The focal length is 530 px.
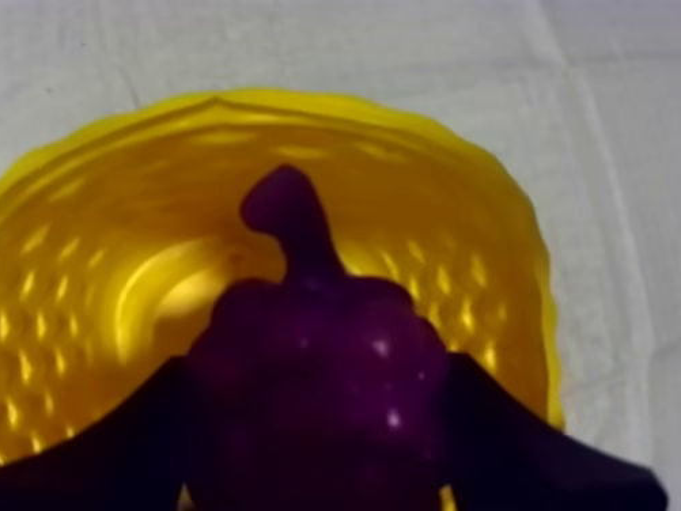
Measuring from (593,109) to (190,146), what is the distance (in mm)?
226

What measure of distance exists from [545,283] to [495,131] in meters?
0.14

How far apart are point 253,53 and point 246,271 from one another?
109 mm

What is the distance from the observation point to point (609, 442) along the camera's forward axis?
0.25 metres

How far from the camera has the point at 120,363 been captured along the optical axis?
8.76 inches

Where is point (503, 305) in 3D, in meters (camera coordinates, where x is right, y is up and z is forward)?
(0.052, -0.016, 0.161)

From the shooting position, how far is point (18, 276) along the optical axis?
157mm

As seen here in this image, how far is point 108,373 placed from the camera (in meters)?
0.21

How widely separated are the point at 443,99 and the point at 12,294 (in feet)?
0.70

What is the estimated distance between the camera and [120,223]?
0.19 meters

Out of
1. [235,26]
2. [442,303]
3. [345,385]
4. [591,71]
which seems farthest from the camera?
[591,71]

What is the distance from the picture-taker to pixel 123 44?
0.24 m

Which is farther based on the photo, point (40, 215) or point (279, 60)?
point (279, 60)

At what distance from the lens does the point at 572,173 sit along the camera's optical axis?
263 mm

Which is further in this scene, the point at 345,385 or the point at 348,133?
the point at 348,133

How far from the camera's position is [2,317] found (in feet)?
0.49

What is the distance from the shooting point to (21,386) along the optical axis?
0.16 m

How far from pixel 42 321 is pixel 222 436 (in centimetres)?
11.0

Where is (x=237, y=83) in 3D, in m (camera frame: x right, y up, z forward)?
(-0.050, 0.084, 0.246)

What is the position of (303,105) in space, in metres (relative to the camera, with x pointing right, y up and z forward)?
(-0.010, 0.040, 0.138)

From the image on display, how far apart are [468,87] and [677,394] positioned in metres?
0.22

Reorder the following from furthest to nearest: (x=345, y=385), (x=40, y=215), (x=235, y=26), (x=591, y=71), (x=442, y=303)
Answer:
(x=591, y=71), (x=235, y=26), (x=442, y=303), (x=40, y=215), (x=345, y=385)

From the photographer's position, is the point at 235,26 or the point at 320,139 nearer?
the point at 320,139
